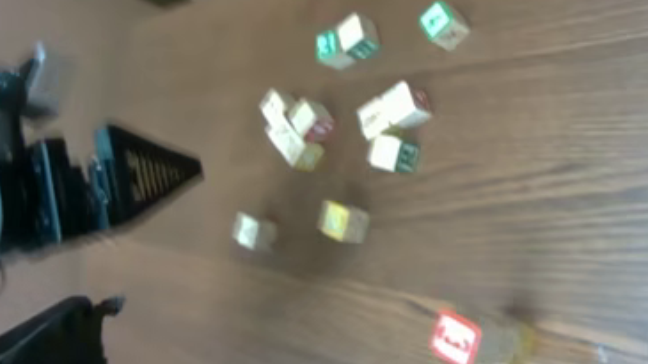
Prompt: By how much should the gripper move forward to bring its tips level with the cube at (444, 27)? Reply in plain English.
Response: About 17.3in along the axis.

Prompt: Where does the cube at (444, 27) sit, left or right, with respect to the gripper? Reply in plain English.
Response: For the cube at (444, 27), it's right.

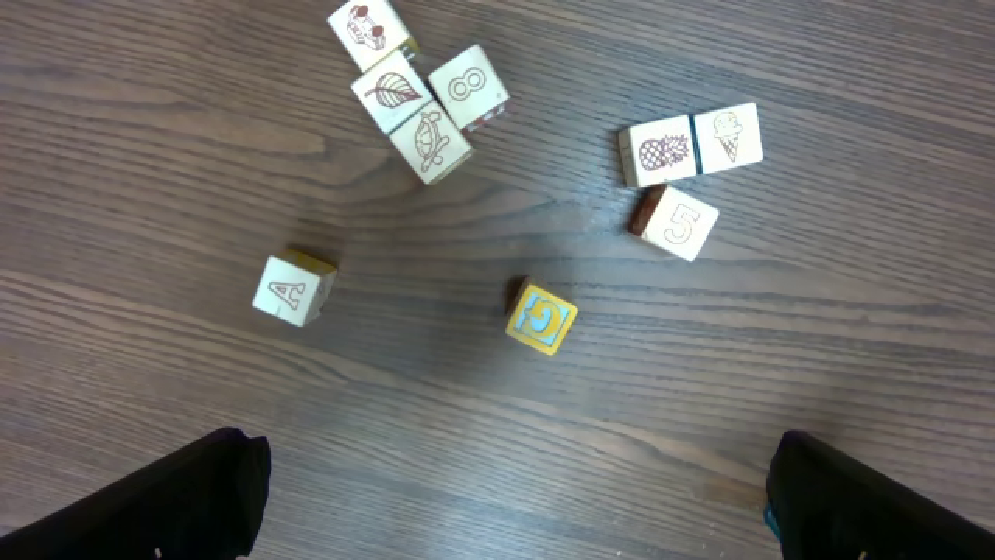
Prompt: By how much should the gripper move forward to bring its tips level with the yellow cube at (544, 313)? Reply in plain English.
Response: About 6.3in along the axis.

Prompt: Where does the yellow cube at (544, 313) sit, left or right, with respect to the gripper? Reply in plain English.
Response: For the yellow cube at (544, 313), it's right.

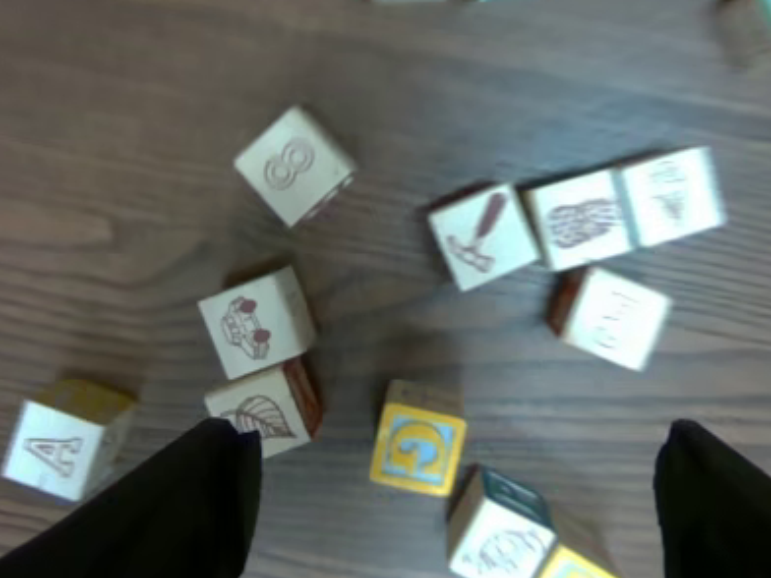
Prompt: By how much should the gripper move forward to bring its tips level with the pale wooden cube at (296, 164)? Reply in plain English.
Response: About 5.5in along the axis.

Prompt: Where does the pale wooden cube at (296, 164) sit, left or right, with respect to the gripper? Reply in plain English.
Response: For the pale wooden cube at (296, 164), it's left.

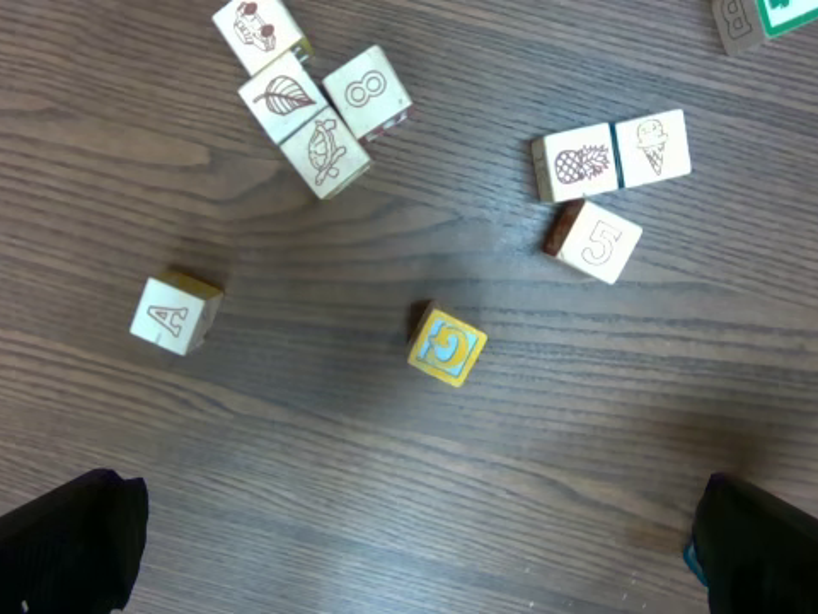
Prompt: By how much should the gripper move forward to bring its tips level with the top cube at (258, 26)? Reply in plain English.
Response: About 7.9in along the axis.

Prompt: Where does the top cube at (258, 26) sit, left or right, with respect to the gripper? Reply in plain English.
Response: For the top cube at (258, 26), it's left.

